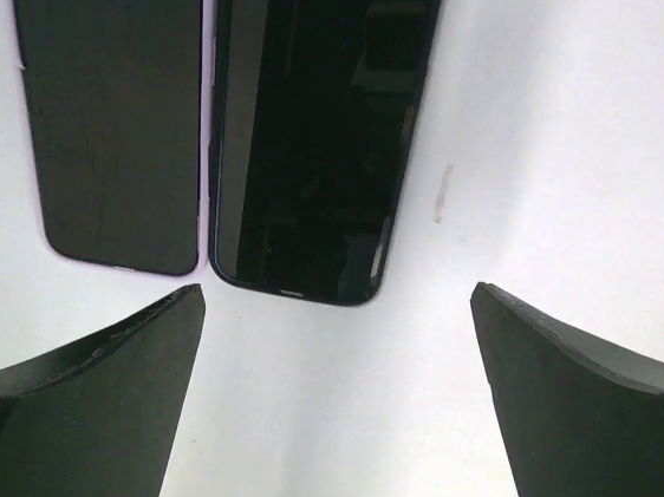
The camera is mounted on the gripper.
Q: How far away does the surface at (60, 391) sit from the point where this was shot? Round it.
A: approximately 3 inches
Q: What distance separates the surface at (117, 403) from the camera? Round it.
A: approximately 4 inches
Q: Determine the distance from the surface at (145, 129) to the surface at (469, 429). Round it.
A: approximately 8 inches
